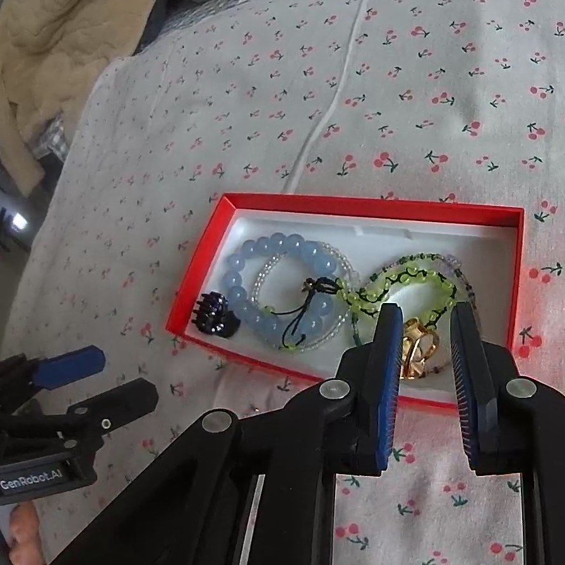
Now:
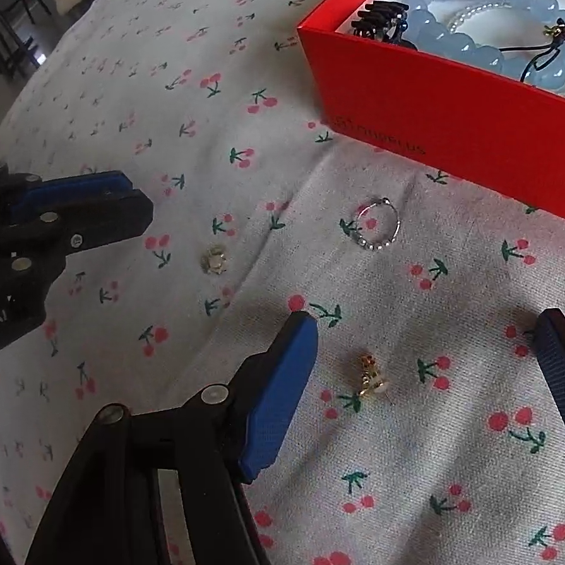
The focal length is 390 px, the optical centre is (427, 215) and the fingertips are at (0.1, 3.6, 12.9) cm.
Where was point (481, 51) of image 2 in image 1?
[267, 319]
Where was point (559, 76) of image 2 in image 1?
[314, 325]
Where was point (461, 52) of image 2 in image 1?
[256, 324]
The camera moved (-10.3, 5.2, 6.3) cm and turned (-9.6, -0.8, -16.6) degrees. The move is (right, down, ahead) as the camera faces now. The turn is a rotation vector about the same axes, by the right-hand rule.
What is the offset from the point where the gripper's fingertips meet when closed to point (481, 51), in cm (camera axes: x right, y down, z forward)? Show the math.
In image 1: (267, 319)
Lens distortion: too large to triangulate
Depth by eye: about 12.0 cm
Right of the camera: about 1.8 cm
Down from the camera: about -5.4 cm
Offset = (right, down, depth) - fingertips = (1.8, -5.4, 12.0) - (0.1, 3.6, 12.9) = (1.7, -9.0, -0.9) cm
Between the fingers? no
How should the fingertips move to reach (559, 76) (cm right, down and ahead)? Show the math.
In image 1: (314, 325)
Lens distortion: too large to triangulate
Depth by eye: about 11.7 cm
Right of the camera: about 4.3 cm
Down from the camera: about -4.6 cm
Offset = (right, down, depth) - fingertips = (4.3, -4.6, 11.7) - (0.1, 3.6, 12.9) = (4.2, -8.2, -1.2) cm
Between the fingers? no
